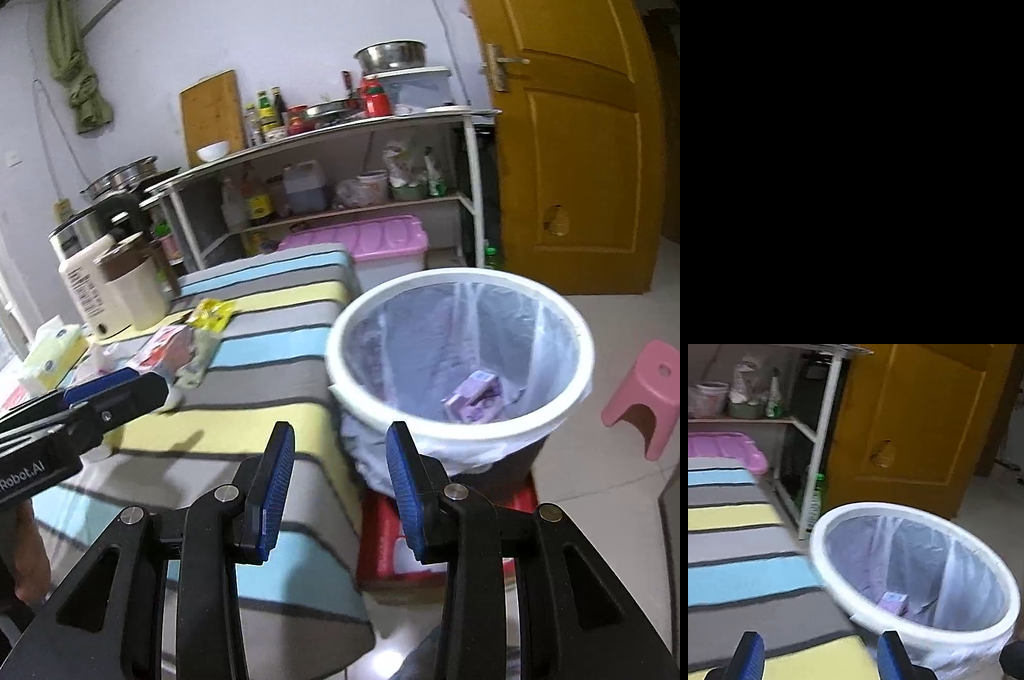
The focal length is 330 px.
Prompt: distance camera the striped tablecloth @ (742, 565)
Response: That's 27.3 centimeters.

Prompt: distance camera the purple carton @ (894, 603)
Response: That's 44.1 centimeters.

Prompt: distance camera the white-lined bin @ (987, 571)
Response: That's 39.4 centimeters.

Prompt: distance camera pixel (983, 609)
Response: That's 36.8 centimeters.

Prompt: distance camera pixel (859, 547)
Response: That's 43.6 centimeters.

